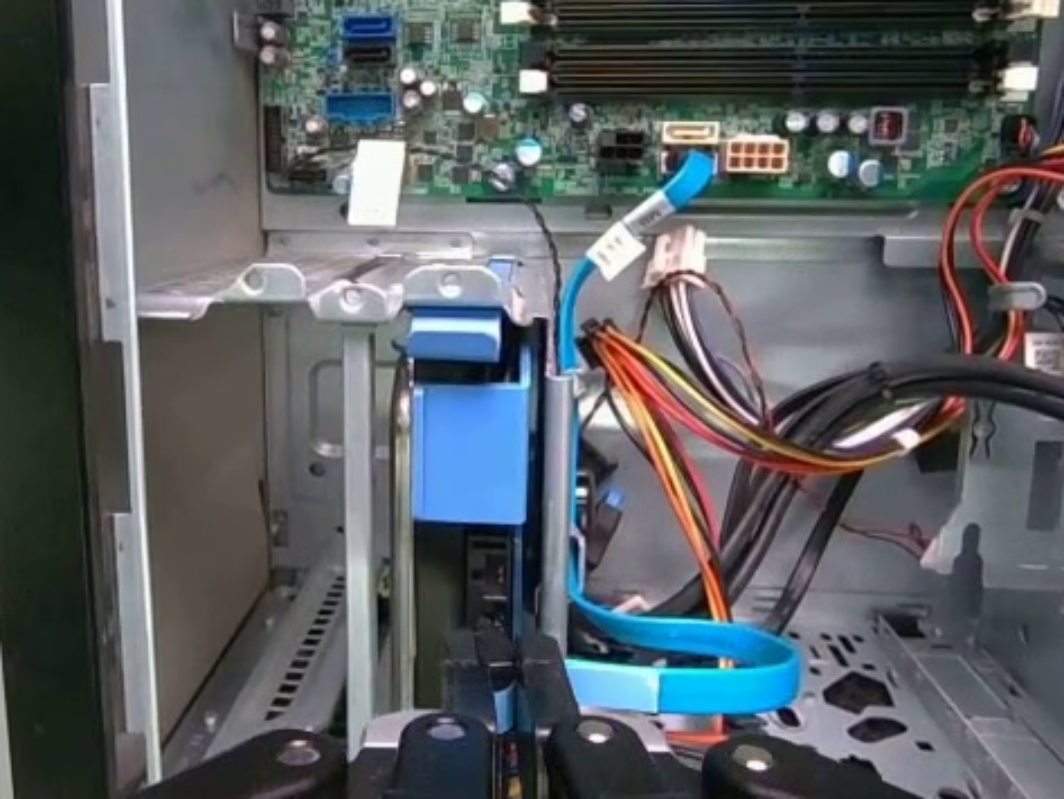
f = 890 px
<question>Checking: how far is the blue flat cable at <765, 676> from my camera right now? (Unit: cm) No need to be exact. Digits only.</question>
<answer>17</answer>
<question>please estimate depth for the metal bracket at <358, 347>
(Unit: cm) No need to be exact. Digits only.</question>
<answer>17</answer>
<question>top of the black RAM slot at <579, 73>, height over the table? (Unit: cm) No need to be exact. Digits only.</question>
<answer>2</answer>
